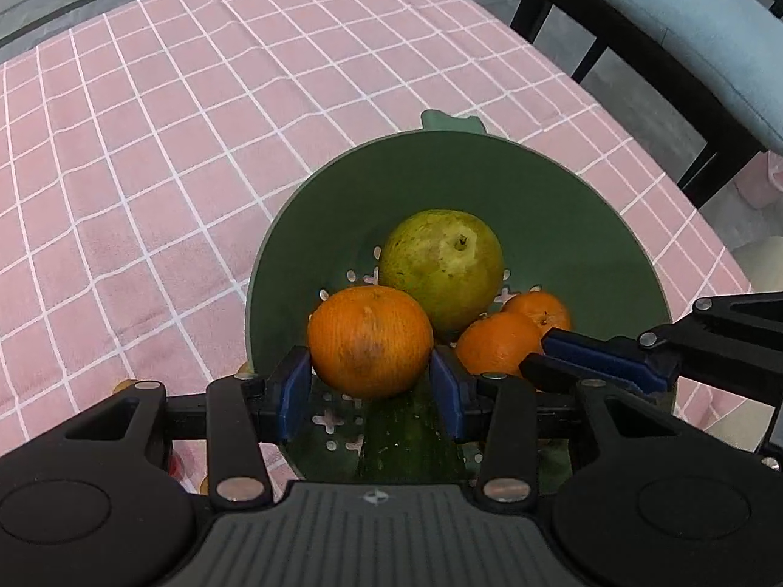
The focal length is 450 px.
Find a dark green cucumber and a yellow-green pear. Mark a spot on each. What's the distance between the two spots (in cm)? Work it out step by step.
Dark green cucumber: pixel (410, 430), depth ~ 13.9 cm
Yellow-green pear: pixel (441, 263), depth ~ 19.5 cm
Offset in the image plane ~ 5.6 cm
Depth offset = 19.5 - 13.9 = 5.6 cm
Straight-line distance = sqrt(offset in the image plane**2 + depth offset**2) = sqrt(5.6**2 + 5.6**2) = 7.9 cm
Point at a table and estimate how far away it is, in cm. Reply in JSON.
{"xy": [130, 147], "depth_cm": 27.4}
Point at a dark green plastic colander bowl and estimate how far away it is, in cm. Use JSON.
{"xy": [585, 233], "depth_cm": 22.4}
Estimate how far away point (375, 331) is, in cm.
13.8
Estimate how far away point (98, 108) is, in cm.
28.8
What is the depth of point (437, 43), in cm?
37.9
